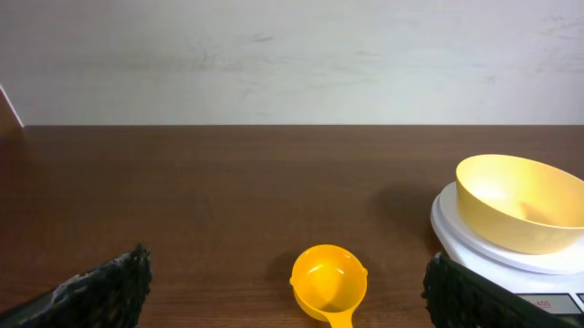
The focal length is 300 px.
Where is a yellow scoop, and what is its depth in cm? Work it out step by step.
Position in the image: (329, 272)
Edge pixels: (293, 269), (362, 298)
Size in pixels = sqrt((362 - 293)**2 + (298 - 269)**2) = 75 px
Physical size ~ 6.3 cm
Depth = focal length * physical size / size in pixels = 300 * 6.3 / 75 = 25.2 cm
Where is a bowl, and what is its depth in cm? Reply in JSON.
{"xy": [520, 195], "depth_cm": 33.0}
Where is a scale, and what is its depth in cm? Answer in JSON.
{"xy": [542, 278], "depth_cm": 26.3}
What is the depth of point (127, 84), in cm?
57.4
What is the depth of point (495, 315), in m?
0.068
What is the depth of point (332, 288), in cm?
27.2
